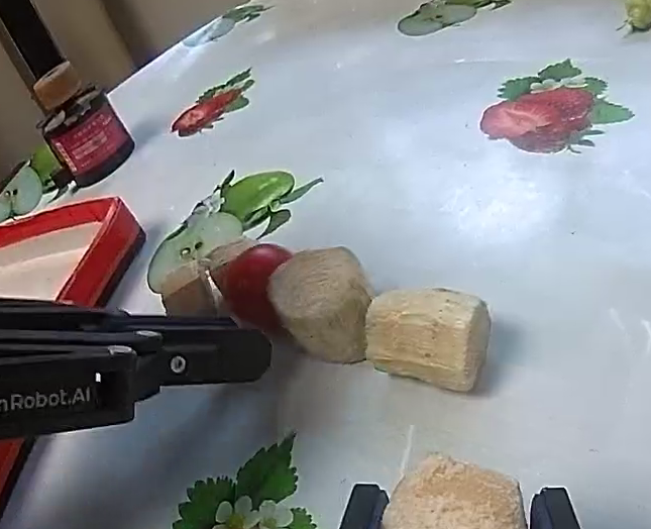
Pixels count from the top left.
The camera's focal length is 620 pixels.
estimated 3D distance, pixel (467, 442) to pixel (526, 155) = 146 millimetres.
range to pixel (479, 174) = 271 millimetres.
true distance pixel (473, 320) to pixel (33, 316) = 150 millimetres.
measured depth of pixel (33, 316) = 204 millimetres.
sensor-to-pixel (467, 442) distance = 176 millimetres.
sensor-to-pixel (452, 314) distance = 179 millimetres.
